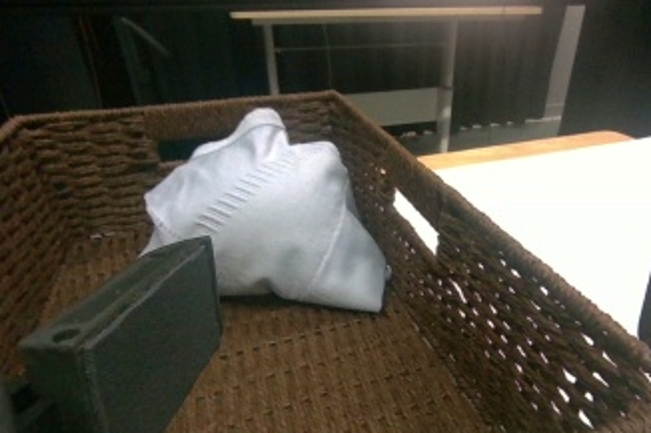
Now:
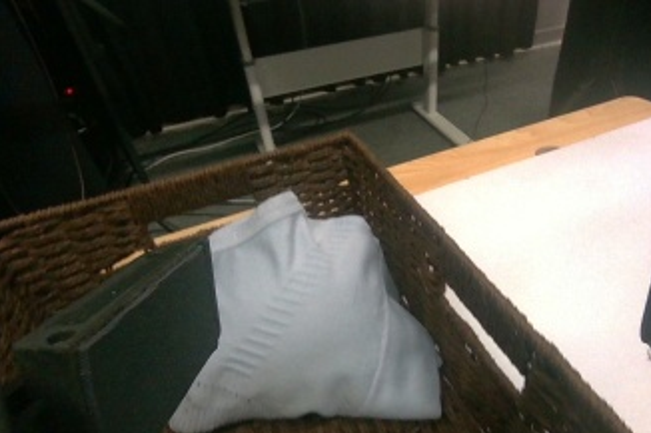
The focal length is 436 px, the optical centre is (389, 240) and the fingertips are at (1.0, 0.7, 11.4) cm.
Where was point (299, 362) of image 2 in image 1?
[259, 226]
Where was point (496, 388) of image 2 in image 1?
[423, 265]
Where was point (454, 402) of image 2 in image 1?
[396, 306]
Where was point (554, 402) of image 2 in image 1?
[454, 236]
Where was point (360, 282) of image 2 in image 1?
[322, 181]
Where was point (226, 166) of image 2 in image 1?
[229, 102]
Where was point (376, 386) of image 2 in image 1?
[324, 266]
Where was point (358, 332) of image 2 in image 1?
[313, 214]
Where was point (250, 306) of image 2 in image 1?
[226, 178]
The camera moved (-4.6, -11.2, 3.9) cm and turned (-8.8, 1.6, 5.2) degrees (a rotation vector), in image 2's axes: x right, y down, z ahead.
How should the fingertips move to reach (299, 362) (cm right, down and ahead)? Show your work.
Match in image 1: (259, 226)
Lens distortion: small
Without the rotation = (259, 226) rotated by (8.8, -1.6, -5.2) degrees = (240, 171)
Shift in y = 171 - 362 = -191 px
Pixels from centre = 171 - 240 = -69 px
Depth = (focal length × move down - pixels from centre × move ahead) / shift = (436 × (-11.2) - (-69) × 3.9) / (-191) = (-4883.2 - (-269.1)) / (-191) = -4614.1 / (-191) = 24.2 cm
Right of the camera = (x - centre x) × depth / focal length = (299 - 389) × 24.2 / 436 = -5.0 cm
Down from the camera = (y - centre y) × depth / focal length = (362 - 240) × 24.2 / 436 = 6.8 cm
Offset = (right, down, depth) - fingertips = (-5.0, 6.8, 24.2) - (1.0, 0.7, 11.4) = (-6.0, 6.1, 12.8) cm
Would closing now pinch that exact spot? no
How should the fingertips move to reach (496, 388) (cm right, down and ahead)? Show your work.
Match in image 1: (423, 265)
Lens distortion: small
Without the rotation = (423, 265) rotated by (8.8, -1.6, -5.2) degrees = (410, 195)
Shift in y = 195 - 388 = -193 px
Pixels from centre = 195 - 240 = -45 px
Depth = (focal length × move down - pixels from centre × move ahead) / shift = (436 × (-11.2) - (-45) × 3.9) / (-193) = (-4883.2 - (-175.5)) / (-193) = -4707.7 / (-193) = 24.4 cm
Right of the camera = (x - centre x) × depth / focal length = (496 - 389) × 24.4 / 436 = 6.0 cm
Down from the camera = (y - centre y) × depth / focal length = (388 - 240) × 24.4 / 436 = 8.3 cm
Offset = (right, down, depth) - fingertips = (6.0, 8.3, 24.4) - (1.0, 0.7, 11.4) = (5.0, 7.6, 13.0) cm
Would closing now pinch that exact spot? no
